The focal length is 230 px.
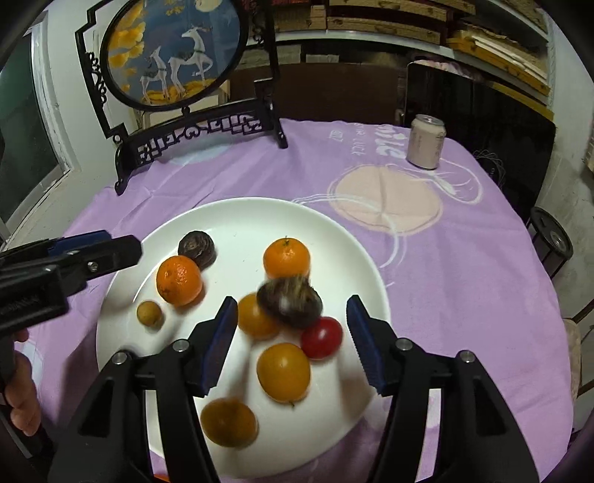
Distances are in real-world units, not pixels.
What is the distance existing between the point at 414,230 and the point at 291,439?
0.24 m

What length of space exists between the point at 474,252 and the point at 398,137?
1.119 ft

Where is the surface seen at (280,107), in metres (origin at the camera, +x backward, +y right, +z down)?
(-0.978, -0.069, -0.661)

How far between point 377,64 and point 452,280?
1081 mm

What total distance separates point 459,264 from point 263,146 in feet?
1.32

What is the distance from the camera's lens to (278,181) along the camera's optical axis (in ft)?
1.09

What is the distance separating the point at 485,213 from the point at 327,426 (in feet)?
1.10

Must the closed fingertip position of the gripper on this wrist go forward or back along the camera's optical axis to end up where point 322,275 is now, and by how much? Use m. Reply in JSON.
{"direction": "forward", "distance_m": 0.071}

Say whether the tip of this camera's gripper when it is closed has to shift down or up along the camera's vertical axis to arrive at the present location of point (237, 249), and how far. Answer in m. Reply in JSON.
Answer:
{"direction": "up", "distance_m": 0.029}

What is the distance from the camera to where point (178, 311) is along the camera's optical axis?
18.6 centimetres

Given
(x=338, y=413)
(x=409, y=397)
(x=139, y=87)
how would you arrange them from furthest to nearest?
(x=139, y=87) → (x=338, y=413) → (x=409, y=397)

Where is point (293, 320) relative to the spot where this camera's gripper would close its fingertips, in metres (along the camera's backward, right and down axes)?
(-0.009, -0.002, 0.012)

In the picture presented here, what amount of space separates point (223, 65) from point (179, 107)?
0.401 ft

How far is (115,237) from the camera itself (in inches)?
10.37

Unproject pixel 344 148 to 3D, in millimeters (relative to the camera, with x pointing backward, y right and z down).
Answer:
(-400, 95, -179)

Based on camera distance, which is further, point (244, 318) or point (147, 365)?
point (244, 318)

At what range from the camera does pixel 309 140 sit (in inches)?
17.11

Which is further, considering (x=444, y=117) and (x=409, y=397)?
(x=444, y=117)

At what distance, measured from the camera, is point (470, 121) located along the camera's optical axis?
4.811 feet

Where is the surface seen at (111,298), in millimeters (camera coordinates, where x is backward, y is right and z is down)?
(-168, -180, 55)

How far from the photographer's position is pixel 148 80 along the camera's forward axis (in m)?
0.29

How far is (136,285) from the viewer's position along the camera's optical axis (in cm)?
19.4

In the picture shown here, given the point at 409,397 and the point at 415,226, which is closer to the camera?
the point at 409,397

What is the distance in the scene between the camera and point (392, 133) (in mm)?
452

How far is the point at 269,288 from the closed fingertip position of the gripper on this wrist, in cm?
2.5

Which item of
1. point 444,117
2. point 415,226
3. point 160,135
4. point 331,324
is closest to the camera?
point 331,324

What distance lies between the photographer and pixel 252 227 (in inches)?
9.54
